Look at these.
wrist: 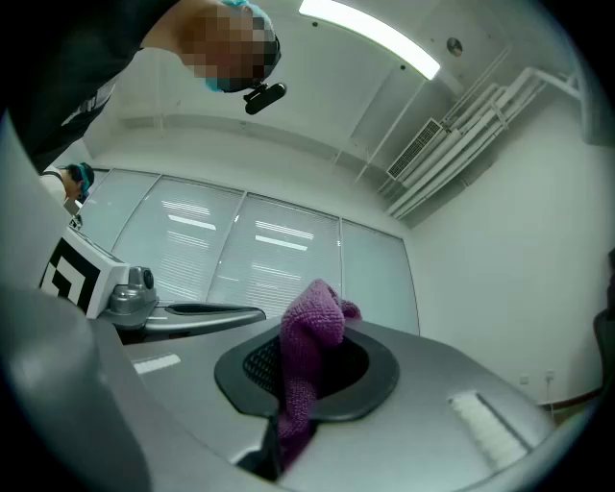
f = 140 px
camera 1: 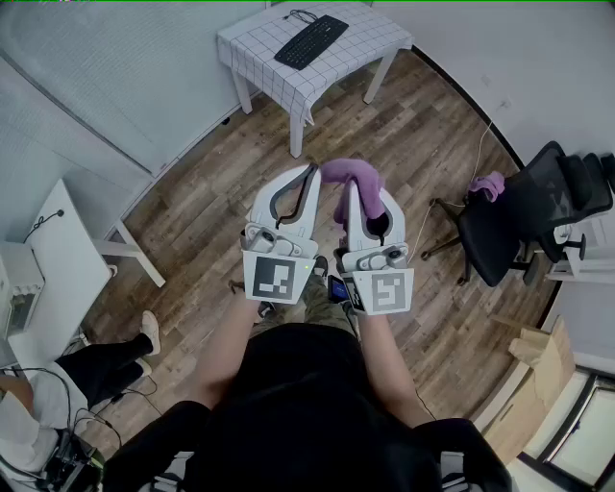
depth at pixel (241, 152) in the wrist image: 1.63 meters.
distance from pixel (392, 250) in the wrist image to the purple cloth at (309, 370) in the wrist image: 1.96 meters.
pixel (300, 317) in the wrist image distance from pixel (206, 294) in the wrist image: 1.15 meters.
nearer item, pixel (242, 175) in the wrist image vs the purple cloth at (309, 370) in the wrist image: The purple cloth at (309, 370) in the wrist image.
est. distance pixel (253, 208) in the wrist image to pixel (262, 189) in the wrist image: 0.26 meters.
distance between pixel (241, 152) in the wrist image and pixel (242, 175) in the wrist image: 0.48 meters.
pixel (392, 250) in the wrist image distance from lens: 1.70 meters.
